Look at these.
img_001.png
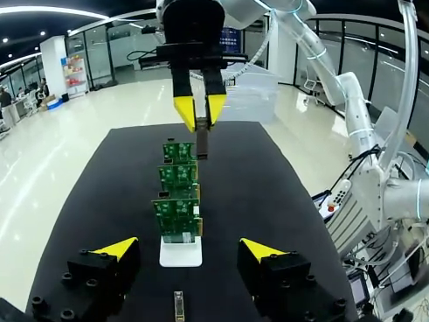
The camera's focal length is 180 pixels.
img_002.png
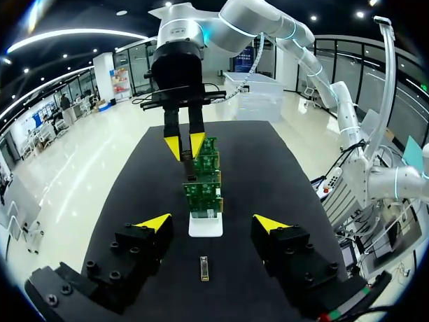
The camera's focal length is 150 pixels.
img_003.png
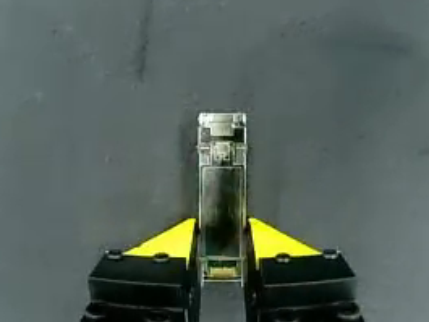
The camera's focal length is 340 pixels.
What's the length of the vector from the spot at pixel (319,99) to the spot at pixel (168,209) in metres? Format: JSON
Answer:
{"value_m": 0.06}
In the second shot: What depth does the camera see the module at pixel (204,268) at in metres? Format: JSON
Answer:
{"value_m": 0.25}
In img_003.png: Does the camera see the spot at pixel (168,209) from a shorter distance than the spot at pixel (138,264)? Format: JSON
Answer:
{"value": false}
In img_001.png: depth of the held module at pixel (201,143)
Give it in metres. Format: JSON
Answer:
{"value_m": 0.21}
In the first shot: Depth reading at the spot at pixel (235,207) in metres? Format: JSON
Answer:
{"value_m": 0.43}
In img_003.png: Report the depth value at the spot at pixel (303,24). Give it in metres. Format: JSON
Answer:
{"value_m": 0.11}
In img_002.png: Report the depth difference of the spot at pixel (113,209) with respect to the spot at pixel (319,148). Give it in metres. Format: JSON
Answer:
{"value_m": -1.60}
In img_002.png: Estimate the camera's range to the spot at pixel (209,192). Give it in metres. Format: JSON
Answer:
{"value_m": 0.26}
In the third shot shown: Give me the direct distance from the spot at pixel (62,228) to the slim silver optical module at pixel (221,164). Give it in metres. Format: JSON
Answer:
{"value_m": 0.06}
